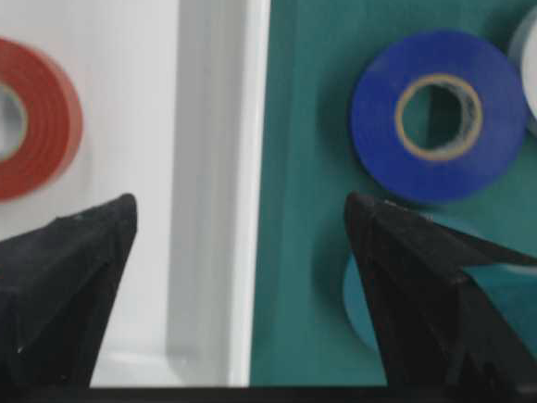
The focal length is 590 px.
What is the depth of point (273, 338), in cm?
29.0
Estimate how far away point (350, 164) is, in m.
0.278
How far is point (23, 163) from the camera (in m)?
0.259
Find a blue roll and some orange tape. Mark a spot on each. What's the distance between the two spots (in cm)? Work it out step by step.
Blue roll: at (459, 62), depth ≈ 25.2 cm
Orange tape: at (46, 92), depth ≈ 25.5 cm
Difference in the image plane ≈ 17.8 cm
Depth difference = 25.5 - 25.2 = 0.3 cm
Distance = √(difference in the image plane² + depth difference²) = √(17.8² + 0.3²) = 17.8 cm
